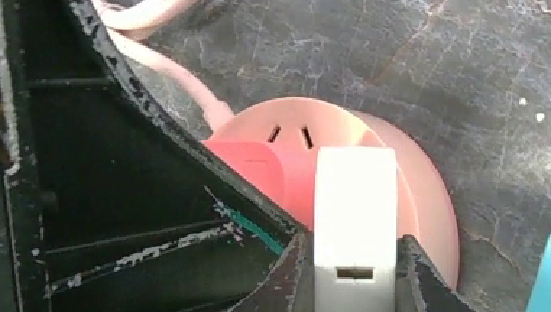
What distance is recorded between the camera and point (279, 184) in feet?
0.589

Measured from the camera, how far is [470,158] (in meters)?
0.193

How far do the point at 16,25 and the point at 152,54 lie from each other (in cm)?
17.1

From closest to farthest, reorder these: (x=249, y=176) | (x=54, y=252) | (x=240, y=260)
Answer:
(x=54, y=252)
(x=240, y=260)
(x=249, y=176)

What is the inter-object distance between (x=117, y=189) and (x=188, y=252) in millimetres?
24

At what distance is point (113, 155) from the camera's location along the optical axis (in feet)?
0.453

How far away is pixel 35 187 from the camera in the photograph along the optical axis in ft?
0.390

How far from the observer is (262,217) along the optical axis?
0.160 m

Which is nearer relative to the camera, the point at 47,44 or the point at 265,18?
the point at 47,44

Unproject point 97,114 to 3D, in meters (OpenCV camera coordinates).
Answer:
(-0.035, -0.008, 0.133)

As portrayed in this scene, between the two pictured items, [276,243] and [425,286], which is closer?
[425,286]

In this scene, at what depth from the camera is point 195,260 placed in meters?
0.155

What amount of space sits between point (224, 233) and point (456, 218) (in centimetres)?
7.8

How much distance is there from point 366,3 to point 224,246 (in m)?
0.110

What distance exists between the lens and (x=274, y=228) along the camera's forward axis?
162 millimetres

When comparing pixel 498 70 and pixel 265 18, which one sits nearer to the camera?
pixel 498 70

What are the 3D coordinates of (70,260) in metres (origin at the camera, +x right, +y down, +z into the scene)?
(-0.042, 0.022, 0.137)

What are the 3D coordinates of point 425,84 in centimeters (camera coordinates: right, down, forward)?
(5.1, -2.4, 20.5)

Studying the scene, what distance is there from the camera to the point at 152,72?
0.287m

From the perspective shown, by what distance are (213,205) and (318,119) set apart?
5.4cm

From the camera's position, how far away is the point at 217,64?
265 mm

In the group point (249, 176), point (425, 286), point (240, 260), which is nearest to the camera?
point (425, 286)
